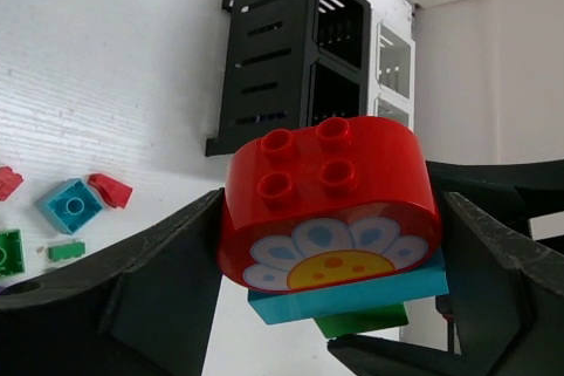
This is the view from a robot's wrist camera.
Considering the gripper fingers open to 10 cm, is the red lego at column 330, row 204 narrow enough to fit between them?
Yes.
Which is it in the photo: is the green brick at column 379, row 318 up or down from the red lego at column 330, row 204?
Down.
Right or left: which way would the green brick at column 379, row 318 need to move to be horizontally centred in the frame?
Left.
